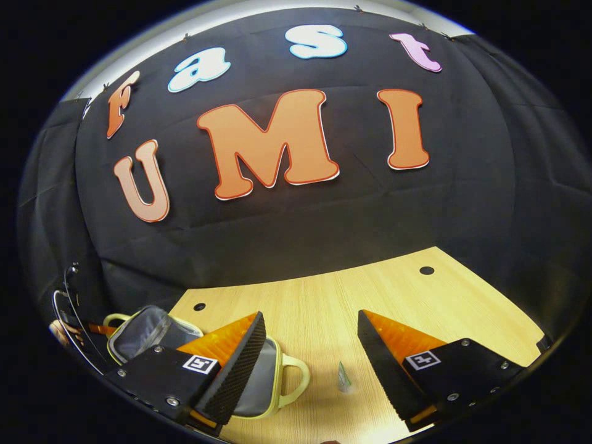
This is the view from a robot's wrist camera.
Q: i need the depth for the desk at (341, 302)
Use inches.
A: 21.0
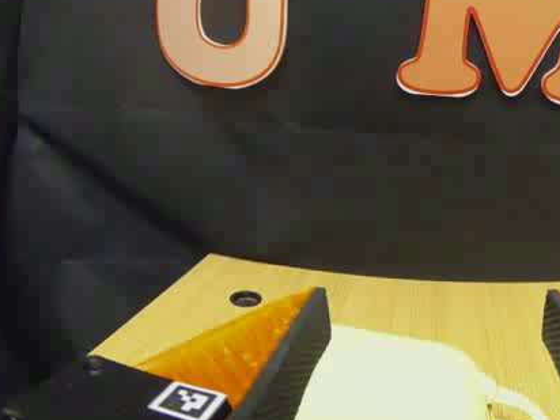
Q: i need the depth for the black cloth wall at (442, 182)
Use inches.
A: 25.8
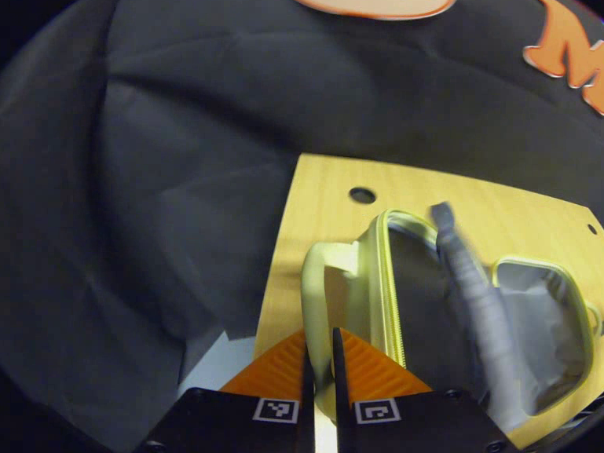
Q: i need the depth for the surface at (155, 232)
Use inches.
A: 21.5
